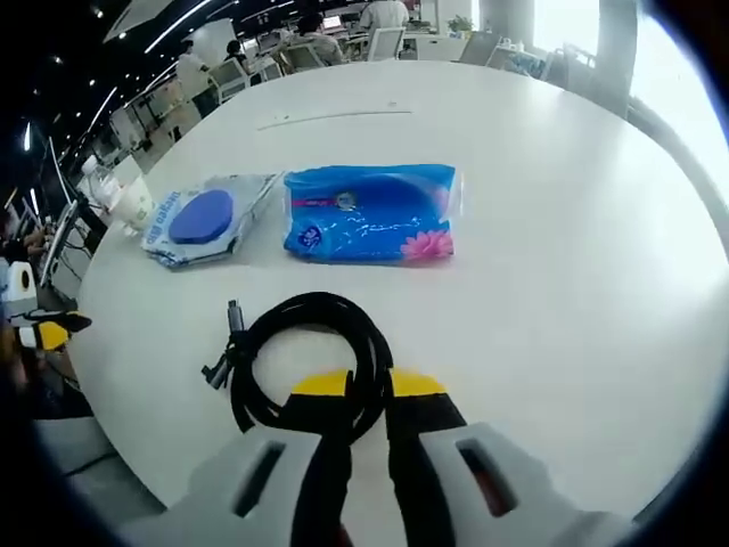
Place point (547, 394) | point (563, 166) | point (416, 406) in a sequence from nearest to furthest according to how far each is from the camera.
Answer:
point (416, 406)
point (547, 394)
point (563, 166)

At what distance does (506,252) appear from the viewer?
17.1cm

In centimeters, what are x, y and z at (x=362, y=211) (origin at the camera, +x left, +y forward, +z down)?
(0.6, 18.7, -4.5)

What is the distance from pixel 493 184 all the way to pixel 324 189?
169mm

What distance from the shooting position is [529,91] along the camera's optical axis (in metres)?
0.427

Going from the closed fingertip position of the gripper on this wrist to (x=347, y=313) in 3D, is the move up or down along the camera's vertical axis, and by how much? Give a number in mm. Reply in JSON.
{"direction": "up", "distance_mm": 27}

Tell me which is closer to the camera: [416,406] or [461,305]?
[416,406]

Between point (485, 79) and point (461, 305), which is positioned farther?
point (485, 79)

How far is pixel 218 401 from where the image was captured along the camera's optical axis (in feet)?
0.435

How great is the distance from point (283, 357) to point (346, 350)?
4.5 cm

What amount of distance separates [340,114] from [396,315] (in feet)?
1.178

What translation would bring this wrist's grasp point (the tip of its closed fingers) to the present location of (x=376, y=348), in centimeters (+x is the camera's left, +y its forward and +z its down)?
(0.7, 0.9, -0.9)

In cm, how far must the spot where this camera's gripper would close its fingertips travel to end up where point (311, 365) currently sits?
5.3

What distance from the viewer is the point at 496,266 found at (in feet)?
0.545

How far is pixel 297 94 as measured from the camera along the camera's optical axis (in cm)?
49.0

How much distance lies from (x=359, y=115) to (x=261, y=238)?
27.1 centimetres

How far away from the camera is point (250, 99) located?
58.3 cm

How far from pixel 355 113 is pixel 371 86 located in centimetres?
18.9

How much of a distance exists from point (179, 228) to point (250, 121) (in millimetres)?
355

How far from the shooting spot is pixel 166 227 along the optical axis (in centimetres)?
23.4

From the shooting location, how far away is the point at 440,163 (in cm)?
24.1

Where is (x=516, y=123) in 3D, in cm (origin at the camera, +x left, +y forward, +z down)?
(-24.7, 29.6, -24.4)

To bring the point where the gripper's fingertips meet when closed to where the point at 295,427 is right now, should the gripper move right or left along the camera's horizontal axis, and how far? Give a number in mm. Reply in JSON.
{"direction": "left", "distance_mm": 37}

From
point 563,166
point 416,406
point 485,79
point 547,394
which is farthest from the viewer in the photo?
point 485,79

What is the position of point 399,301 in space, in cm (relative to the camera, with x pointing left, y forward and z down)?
(-2.0, 16.2, 2.2)

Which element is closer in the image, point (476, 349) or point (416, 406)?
point (416, 406)

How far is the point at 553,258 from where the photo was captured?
162 millimetres
